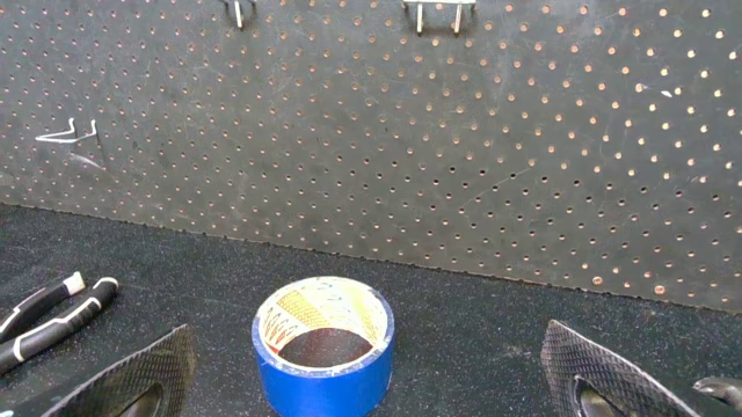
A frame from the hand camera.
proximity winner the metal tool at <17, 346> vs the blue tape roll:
the blue tape roll
